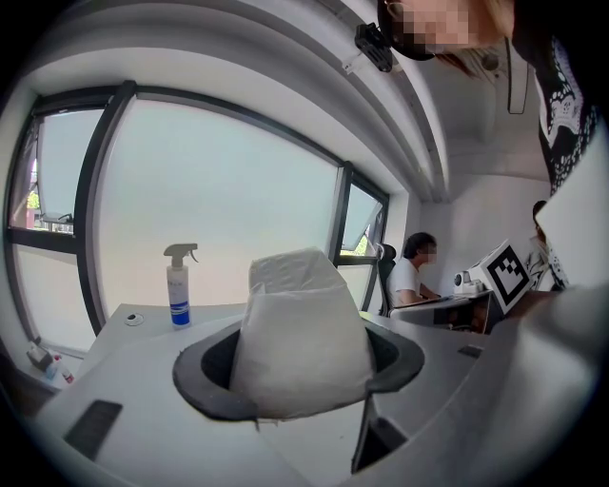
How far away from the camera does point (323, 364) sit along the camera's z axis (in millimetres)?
56

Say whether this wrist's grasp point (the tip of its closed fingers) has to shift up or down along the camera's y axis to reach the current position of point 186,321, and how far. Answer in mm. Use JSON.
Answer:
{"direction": "down", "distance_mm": 171}

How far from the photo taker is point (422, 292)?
39.95 inches

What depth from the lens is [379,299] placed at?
1712 millimetres

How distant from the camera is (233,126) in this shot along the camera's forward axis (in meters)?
0.68

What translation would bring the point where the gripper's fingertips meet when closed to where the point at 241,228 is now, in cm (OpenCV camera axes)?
(-38.6, -14.3, 70.7)

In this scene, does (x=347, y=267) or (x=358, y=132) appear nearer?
(x=358, y=132)

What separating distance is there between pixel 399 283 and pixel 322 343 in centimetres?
116.2

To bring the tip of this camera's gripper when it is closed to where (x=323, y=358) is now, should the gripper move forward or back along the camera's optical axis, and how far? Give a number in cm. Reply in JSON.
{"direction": "back", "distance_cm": 5.2}

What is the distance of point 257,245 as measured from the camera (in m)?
0.89

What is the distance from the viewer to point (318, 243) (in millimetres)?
1203

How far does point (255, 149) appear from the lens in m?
0.79

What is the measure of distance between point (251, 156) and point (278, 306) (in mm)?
966

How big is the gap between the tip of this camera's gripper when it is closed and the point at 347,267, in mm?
1466

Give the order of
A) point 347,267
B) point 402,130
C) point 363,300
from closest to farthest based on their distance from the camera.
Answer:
point 402,130, point 347,267, point 363,300

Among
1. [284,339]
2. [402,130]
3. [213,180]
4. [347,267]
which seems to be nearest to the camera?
[284,339]

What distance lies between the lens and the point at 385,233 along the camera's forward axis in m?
1.74

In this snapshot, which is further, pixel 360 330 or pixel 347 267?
pixel 347 267

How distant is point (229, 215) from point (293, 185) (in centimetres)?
49.2

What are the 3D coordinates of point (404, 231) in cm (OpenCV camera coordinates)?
(123.5, -14.9, 155.0)

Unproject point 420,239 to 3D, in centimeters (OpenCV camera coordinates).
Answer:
(96.4, -3.7, 100.6)

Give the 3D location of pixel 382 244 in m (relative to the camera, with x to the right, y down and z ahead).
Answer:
(0.721, 0.012, 1.237)

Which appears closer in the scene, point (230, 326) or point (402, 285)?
point (230, 326)

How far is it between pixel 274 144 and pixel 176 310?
41.07 inches

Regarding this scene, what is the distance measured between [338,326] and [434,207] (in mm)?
2999

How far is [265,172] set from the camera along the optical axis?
0.85 m

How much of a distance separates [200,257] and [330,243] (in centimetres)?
98.4
